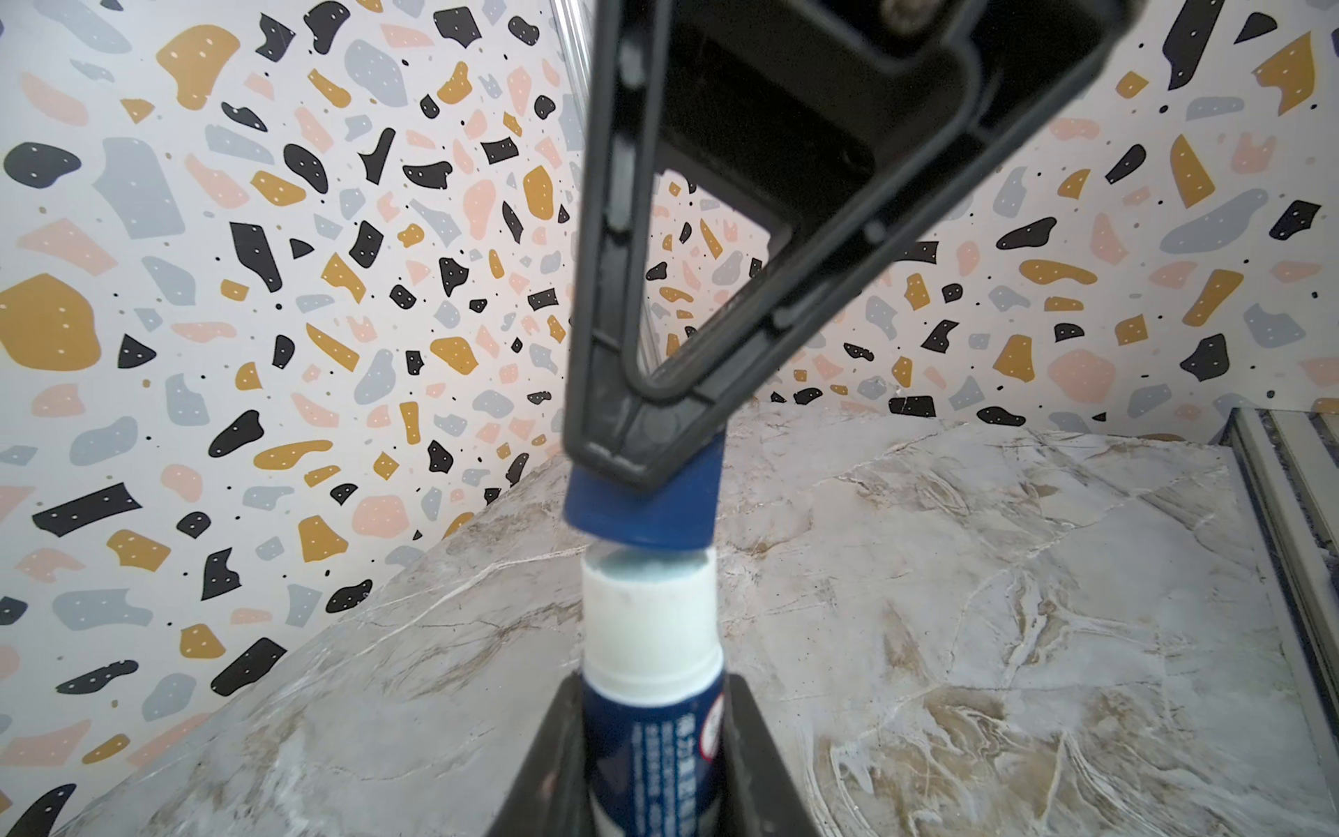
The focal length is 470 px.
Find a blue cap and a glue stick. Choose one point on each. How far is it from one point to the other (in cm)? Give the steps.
Blue cap: pixel (646, 507), depth ≈ 7.3 cm
Glue stick: pixel (651, 638), depth ≈ 7.1 cm
Offset in the image plane ≈ 1.8 cm
Depth offset = 7.3 − 7.1 = 0.2 cm
Straight-line distance = √(offset in the image plane² + depth offset²) = √(1.8² + 0.2²) = 1.8 cm
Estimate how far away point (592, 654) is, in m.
0.075
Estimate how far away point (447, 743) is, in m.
0.360
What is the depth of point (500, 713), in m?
0.371
